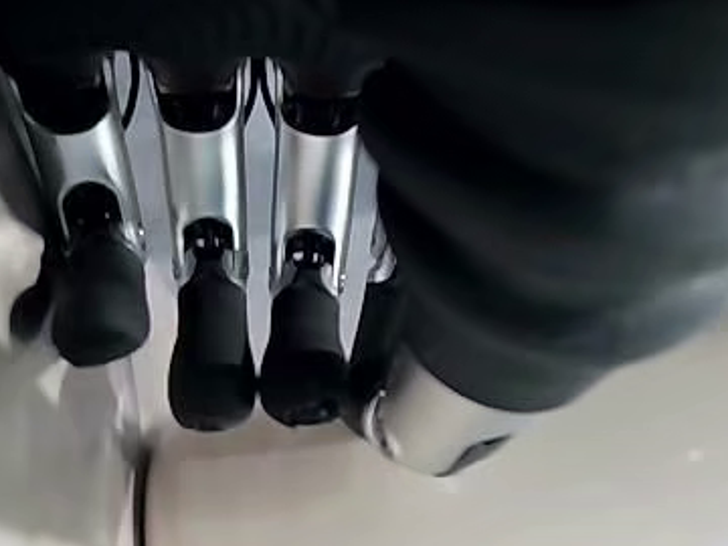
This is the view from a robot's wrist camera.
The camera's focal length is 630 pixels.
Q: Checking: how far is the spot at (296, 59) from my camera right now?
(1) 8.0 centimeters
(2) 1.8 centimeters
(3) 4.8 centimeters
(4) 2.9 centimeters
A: 1
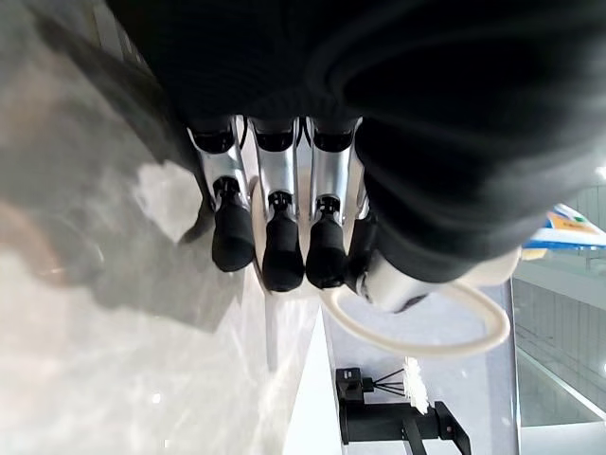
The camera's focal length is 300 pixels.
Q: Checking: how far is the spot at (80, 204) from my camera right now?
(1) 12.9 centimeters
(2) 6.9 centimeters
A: 2
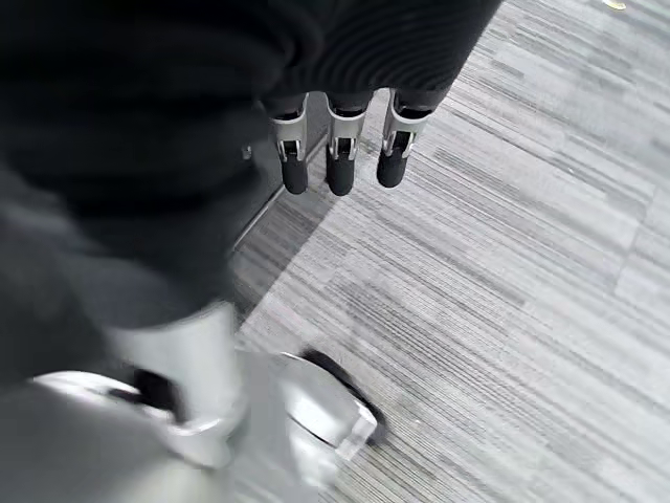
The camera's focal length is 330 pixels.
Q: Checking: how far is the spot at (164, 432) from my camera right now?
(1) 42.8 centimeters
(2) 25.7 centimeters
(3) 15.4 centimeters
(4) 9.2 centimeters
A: 3
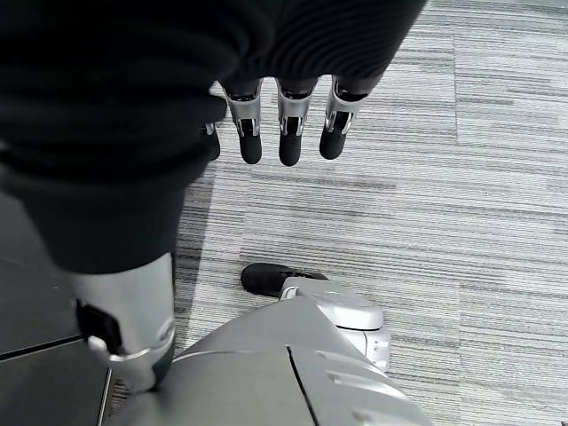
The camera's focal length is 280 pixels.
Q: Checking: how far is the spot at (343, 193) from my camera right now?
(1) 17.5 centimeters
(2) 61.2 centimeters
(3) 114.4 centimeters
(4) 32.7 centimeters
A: 2
